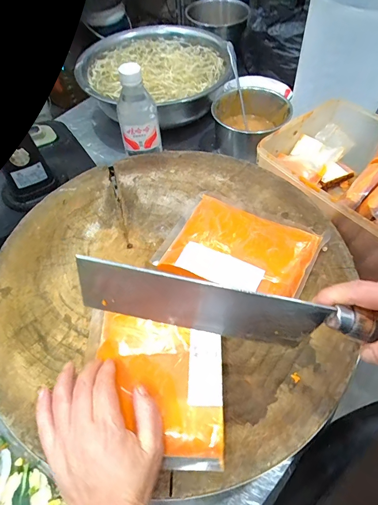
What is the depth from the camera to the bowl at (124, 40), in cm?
76.1
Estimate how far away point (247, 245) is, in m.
0.411
